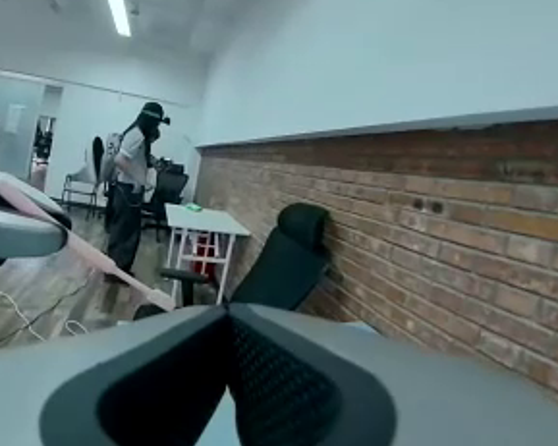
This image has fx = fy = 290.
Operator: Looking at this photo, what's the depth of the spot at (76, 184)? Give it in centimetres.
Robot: 377.9
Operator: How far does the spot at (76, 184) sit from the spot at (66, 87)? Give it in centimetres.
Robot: 158.7
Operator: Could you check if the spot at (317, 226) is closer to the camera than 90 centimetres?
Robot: No
